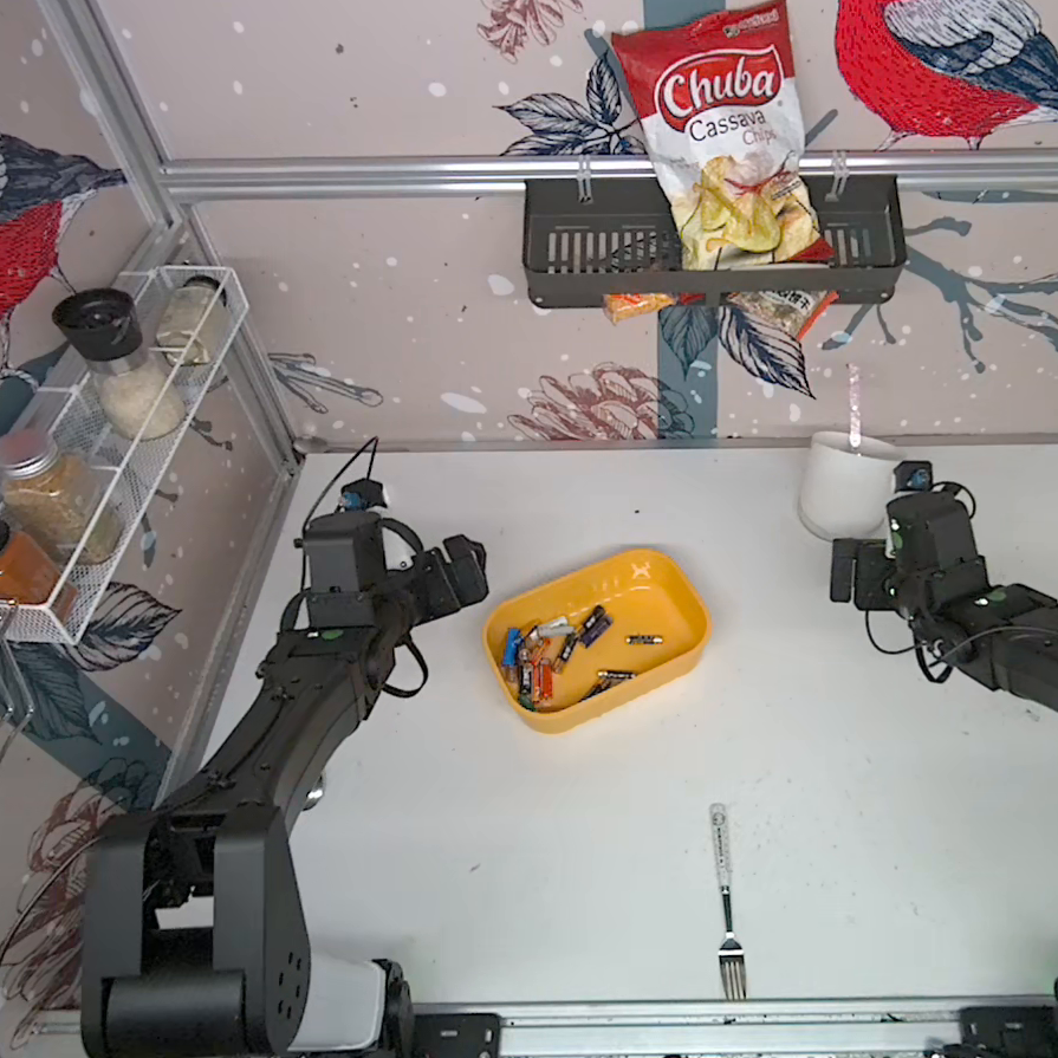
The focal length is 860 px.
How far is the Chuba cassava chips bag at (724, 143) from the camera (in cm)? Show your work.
Edges: (701, 15), (746, 271)
True size ≈ 24.7 cm
Size in pixels = √((746 - 701)² + (271 - 15)²) = 260 px
Distance = focal length × true size / size in pixels = 860 × 24.7 / 260 = 81.7 cm
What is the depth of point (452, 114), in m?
0.920
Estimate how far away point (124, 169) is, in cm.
91.8
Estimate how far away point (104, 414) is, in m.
0.786
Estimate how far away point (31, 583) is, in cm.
64.0
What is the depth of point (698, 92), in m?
0.831
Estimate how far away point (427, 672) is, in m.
0.786
